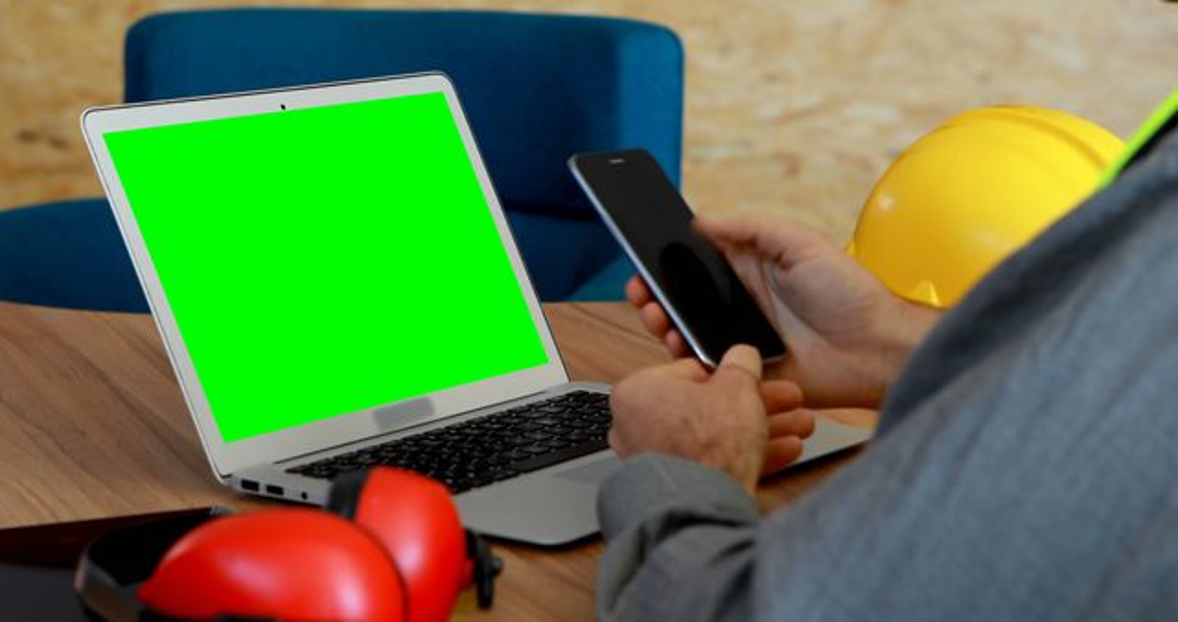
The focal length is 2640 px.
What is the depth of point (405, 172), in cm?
168.3
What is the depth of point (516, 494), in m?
1.48
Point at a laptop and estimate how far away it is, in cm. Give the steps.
Location: (354, 300)
Endpoints: (105, 107), (597, 527)
Apparent size = sqrt((597 - 105)**2 + (527 - 107)**2) = 647 px
Actual size ~ 39.1 cm
Distance = focal length * actual size / apparent size = 2640 * 39.1 / 647 = 159.5 cm
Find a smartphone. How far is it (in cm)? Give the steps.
Location: (674, 254)
Endpoints: (595, 153), (768, 361)
Apparent size = sqrt((768 - 595)**2 + (361 - 153)**2) = 271 px
Actual size ~ 16.7 cm
Distance = focal length * actual size / apparent size = 2640 * 16.7 / 271 = 162.7 cm
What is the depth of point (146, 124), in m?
1.56
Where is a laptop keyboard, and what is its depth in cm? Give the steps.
Location: (490, 442)
Endpoints: (288, 472), (608, 424)
Apparent size = sqrt((608 - 288)**2 + (472 - 424)**2) = 324 px
Actual size ~ 19.1 cm
Distance = focal length * actual size / apparent size = 2640 * 19.1 / 324 = 155.6 cm
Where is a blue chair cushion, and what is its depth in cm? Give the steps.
Location: (485, 65)
Endpoints: (131, 37), (678, 109)
Apparent size = sqrt((678 - 131)**2 + (109 - 37)**2) = 552 px
Actual size ~ 50.5 cm
Distance = focal length * actual size / apparent size = 2640 * 50.5 / 552 = 241.5 cm
